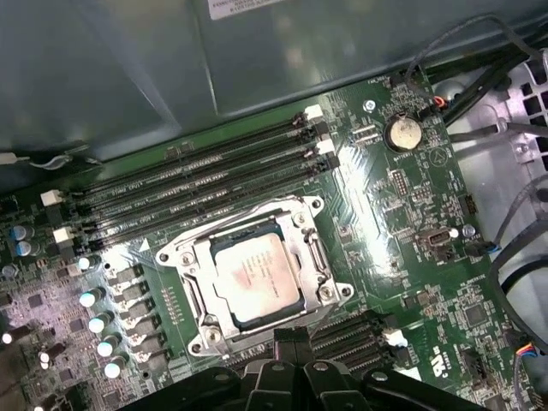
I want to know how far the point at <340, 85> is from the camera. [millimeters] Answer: Maybe 208mm.
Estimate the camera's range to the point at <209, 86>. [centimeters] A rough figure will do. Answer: Somewhere near 15cm.
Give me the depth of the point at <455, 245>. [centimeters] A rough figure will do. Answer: Looks like 21cm.
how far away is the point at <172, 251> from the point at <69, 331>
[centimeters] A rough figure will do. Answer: About 7cm, straight-line.
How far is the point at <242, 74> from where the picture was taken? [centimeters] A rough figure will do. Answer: It's about 15cm away.
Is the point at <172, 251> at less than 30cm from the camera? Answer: Yes.
